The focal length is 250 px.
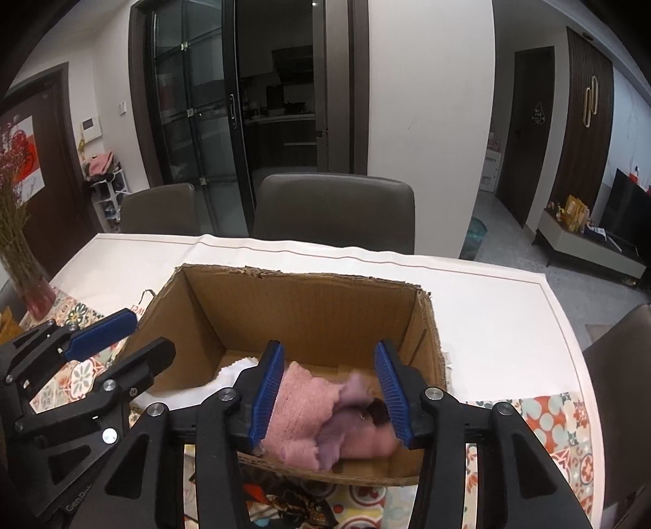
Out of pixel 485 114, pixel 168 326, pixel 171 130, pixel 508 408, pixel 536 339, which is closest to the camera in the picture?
pixel 508 408

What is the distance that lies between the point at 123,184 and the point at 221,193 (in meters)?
0.911

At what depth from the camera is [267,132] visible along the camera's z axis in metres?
2.802

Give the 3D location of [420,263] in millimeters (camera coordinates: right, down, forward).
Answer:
(171, -31, 453)

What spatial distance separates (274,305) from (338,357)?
9.8cm

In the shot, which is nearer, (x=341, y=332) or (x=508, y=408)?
(x=508, y=408)

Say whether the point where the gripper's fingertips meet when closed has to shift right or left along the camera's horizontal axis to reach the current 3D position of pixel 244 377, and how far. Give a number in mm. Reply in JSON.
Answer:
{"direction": "left", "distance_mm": 33}

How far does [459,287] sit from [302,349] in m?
0.297

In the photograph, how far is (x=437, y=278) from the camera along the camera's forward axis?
0.422 metres

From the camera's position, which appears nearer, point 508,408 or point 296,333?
point 508,408

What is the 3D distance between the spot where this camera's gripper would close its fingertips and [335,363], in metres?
0.165

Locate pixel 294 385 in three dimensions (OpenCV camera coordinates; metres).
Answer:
(-0.030, 0.089, 0.197)

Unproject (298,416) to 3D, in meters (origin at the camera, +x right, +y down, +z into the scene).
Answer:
(-0.025, 0.110, 0.182)

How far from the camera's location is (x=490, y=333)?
1.064 ft

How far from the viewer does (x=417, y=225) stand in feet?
4.237

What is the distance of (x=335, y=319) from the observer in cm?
22.9

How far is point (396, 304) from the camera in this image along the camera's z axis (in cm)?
20.5

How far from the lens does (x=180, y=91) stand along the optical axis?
40.72 inches

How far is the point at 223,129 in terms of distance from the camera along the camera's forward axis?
121.6cm

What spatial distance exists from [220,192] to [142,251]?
46.12 inches

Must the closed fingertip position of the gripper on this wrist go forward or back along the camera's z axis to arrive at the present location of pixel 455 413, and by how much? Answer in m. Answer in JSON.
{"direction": "back", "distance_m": 0.065}

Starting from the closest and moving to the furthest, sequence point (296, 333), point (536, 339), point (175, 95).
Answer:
point (296, 333), point (536, 339), point (175, 95)

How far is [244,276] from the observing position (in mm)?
212

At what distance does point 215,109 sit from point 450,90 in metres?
1.274

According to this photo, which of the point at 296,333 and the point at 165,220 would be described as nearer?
the point at 296,333

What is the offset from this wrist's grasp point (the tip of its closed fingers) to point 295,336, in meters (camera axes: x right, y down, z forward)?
(-0.037, 0.022, 0.128)

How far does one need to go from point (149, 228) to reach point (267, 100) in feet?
10.620
